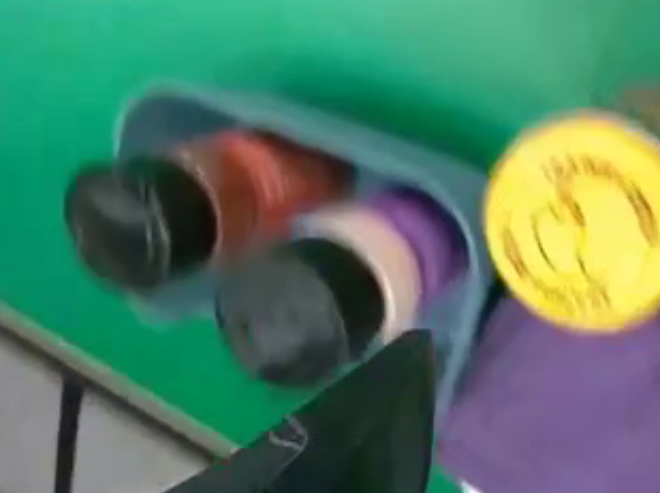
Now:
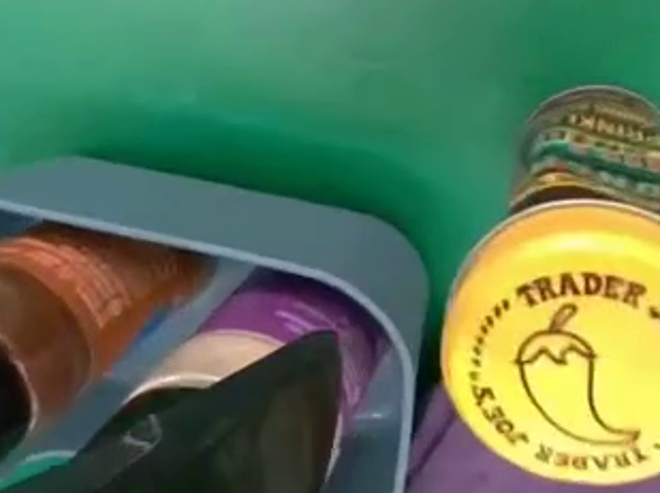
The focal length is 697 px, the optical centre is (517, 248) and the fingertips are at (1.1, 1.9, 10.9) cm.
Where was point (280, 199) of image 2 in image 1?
[411, 142]
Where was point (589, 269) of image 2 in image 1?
[592, 155]
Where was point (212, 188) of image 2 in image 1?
[363, 127]
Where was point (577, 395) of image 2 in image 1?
[569, 247]
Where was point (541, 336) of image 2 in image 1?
[551, 200]
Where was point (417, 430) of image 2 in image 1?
[480, 339]
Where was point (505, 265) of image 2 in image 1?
[536, 148]
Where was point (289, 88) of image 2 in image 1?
[429, 59]
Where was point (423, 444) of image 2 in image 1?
[482, 354]
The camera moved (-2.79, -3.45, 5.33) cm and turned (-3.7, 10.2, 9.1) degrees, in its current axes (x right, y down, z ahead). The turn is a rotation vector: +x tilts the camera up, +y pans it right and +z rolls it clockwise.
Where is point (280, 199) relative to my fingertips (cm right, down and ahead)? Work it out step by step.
In image 1: (411, 142)
Lens distortion: small
Corrected for the turn = (411, 142) rotated by (3.7, -10.2, -9.1) degrees = (257, 119)
Shift in y = 119 - 199 = -80 px
Pixels from centre = 119 - 248 = -129 px
Depth = (focal length * move down - pixels from centre * move ahead) / shift = (697 * (-3.45) - (-129) * 5.33) / (-80) = (-2404.65 - (-687.57)) / (-80) = -1717.08 / (-80) = 21.5 cm
Right of the camera = (x - centre x) * depth / focal length = (280 - 517) * 21.5 / 697 = -7.3 cm
Down from the camera = (y - centre y) * depth / focal length = (199 - 248) * 21.5 / 697 = -1.5 cm
From the fingertips = (right, down, depth) - fingertips = (-7.3, -1.5, 21.5) - (1.1, 1.9, 10.9) = (-8.4, -3.4, 10.6) cm
Between the fingers? no
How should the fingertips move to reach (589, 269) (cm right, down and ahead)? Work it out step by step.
In image 1: (592, 155)
Lens distortion: small
Corrected for the turn = (592, 155) rotated by (3.7, -10.2, -9.1) degrees = (449, 108)
Shift in y = 108 - 269 = -161 px
Pixels from centre = 108 - 248 = -140 px
Depth = (focal length * move down - pixels from centre * move ahead) / shift = (697 * (-3.45) - (-140) * 5.33) / (-161) = (-2404.65 - (-746.2)) / (-161) = -1658.45 / (-161) = 10.3 cm
Right of the camera = (x - centre x) * depth / focal length = (589 - 517) * 10.3 / 697 = 1.1 cm
Down from the camera = (y - centre y) * depth / focal length = (269 - 248) * 10.3 / 697 = 0.3 cm
From the fingertips = (right, down, depth) - fingertips = (1.1, 0.3, 10.3) - (1.1, 1.9, 10.9) = (0.0, -1.6, -0.6) cm
Between the fingers? maybe
